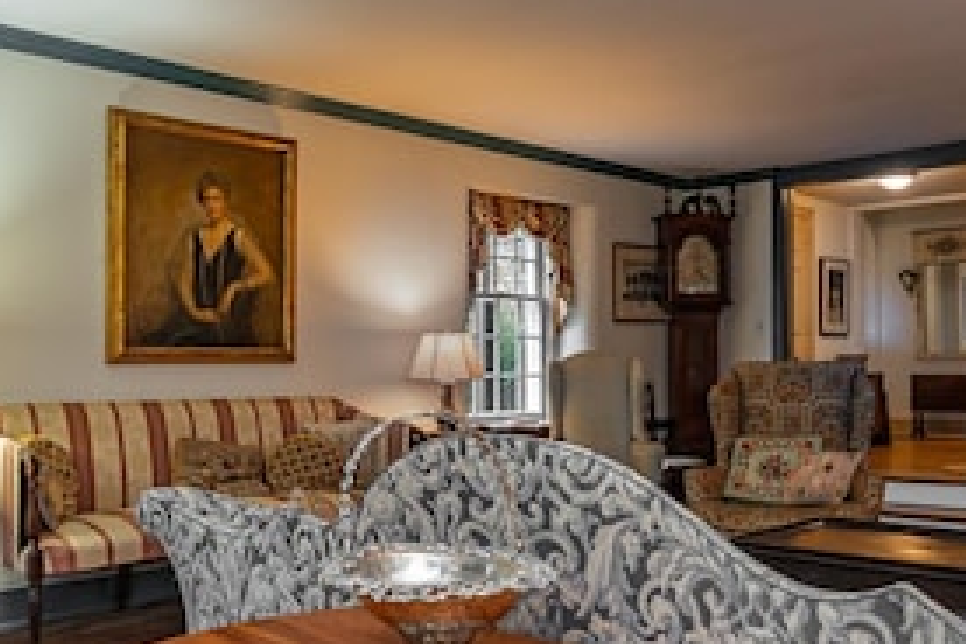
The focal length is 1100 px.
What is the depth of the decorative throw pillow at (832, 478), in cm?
455.1
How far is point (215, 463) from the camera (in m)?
4.414
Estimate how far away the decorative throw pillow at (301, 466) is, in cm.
456.6
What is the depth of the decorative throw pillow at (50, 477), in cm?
374.0
